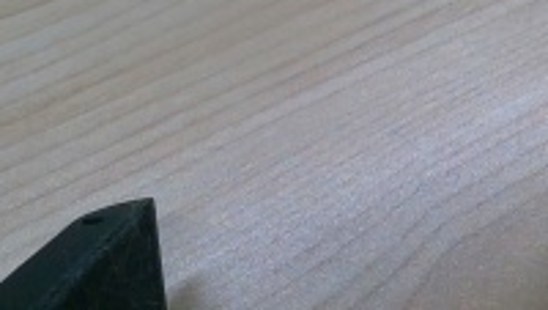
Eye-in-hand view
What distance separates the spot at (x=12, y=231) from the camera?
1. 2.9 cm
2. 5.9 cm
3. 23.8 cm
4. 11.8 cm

4

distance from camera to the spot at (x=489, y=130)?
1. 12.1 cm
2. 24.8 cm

1

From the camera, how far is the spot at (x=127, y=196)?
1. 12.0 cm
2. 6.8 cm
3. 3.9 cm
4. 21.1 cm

1

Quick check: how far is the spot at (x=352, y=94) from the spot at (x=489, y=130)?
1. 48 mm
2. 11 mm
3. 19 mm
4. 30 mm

4

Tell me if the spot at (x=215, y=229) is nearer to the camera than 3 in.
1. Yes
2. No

2

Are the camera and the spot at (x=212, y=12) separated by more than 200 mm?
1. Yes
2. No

2

